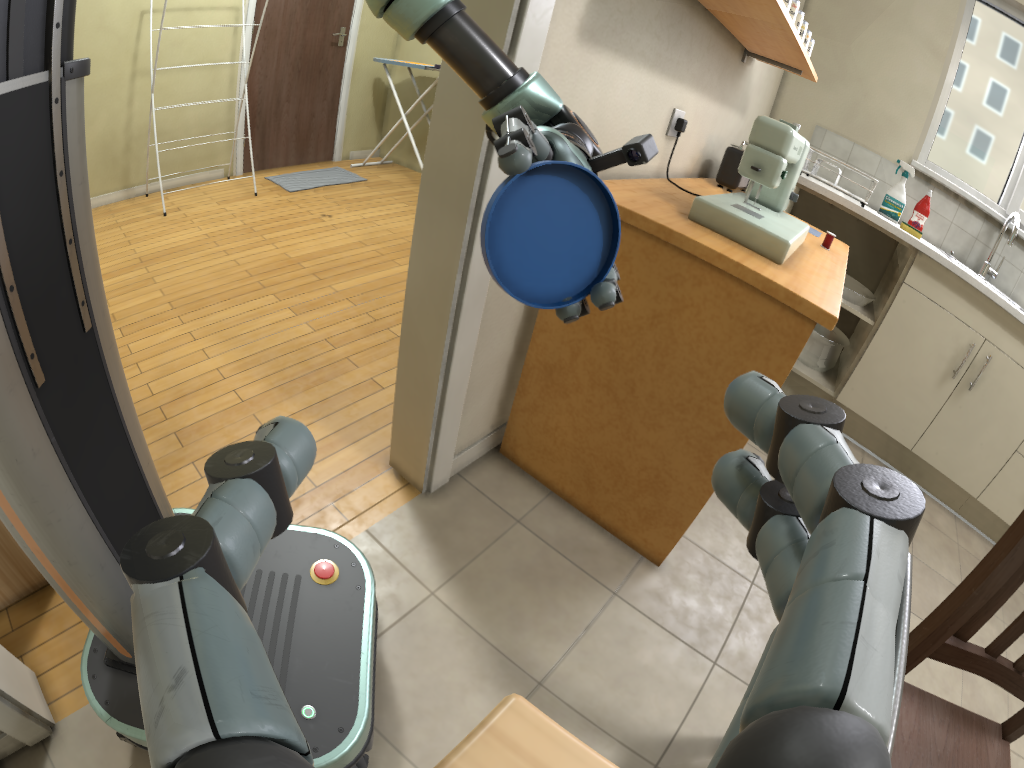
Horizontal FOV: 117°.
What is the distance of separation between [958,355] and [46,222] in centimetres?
239.7

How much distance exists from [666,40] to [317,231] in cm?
195.0

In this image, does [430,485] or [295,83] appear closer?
[430,485]

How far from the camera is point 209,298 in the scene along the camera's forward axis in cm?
168.5

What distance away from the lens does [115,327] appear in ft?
4.651

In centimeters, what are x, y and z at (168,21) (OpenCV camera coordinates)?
(-202.0, -213.1, 189.5)

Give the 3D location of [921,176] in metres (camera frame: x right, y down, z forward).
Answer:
(1.914, -0.970, 1.643)

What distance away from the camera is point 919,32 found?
1342 millimetres

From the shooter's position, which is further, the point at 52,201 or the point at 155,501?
the point at 155,501

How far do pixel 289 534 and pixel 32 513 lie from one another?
50.2 cm

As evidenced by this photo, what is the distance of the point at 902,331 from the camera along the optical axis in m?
1.539

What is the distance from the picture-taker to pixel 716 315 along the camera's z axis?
87.0 cm

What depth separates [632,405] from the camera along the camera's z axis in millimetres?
1062

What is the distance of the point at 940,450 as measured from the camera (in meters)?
1.549

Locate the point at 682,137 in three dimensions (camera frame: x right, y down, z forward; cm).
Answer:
(51.6, -74.5, 132.8)

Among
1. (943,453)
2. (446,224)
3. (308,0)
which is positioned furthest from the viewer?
(308,0)

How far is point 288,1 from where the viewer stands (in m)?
2.402

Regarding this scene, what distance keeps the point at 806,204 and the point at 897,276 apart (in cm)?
69.5

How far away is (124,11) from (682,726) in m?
3.872

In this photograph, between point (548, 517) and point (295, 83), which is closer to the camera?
point (548, 517)

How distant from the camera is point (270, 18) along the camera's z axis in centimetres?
239.4

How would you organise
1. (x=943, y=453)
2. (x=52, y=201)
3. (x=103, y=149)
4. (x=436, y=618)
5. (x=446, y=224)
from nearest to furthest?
1. (x=52, y=201)
2. (x=446, y=224)
3. (x=436, y=618)
4. (x=943, y=453)
5. (x=103, y=149)

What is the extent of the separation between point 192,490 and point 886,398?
7.931 ft
